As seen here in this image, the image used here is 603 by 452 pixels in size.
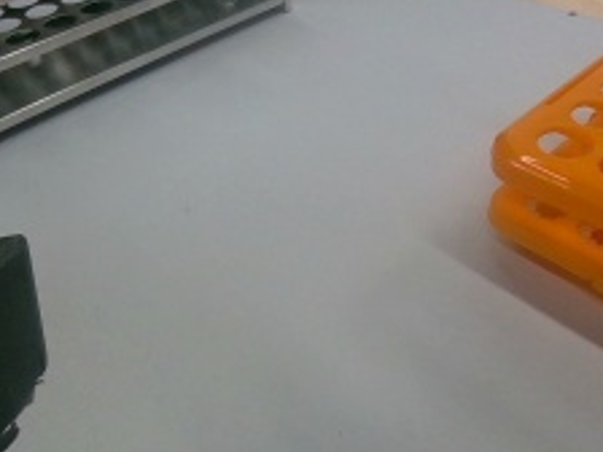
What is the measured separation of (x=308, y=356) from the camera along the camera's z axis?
0.203 metres

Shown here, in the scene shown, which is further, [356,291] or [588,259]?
[356,291]

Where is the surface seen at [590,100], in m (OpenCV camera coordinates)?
(0.107, -0.046, 0.221)

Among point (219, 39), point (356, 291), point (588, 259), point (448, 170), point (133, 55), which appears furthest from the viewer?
point (219, 39)

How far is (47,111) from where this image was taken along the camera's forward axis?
1.118ft

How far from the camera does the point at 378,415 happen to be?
0.184 m

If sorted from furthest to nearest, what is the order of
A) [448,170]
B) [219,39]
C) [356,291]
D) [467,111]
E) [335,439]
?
1. [219,39]
2. [467,111]
3. [448,170]
4. [356,291]
5. [335,439]

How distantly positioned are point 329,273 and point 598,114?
4.53 inches

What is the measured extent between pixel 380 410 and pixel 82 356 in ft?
0.357

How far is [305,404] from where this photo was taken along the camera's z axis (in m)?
0.189

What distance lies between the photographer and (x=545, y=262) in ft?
0.749

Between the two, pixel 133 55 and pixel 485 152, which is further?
pixel 133 55

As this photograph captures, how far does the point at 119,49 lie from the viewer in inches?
13.77

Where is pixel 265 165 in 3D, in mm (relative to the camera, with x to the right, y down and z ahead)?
(-18, -29, 289)

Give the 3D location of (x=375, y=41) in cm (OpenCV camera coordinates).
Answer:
(4.6, -11.6, 37.6)

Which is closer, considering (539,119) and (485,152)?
(539,119)

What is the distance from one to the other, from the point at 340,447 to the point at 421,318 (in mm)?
59

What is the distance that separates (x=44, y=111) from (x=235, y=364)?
0.722 ft

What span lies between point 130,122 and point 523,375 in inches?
9.46

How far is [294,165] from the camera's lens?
0.287 metres

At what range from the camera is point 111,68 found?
1.137ft

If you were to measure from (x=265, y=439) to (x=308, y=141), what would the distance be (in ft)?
0.535

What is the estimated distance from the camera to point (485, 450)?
174 mm
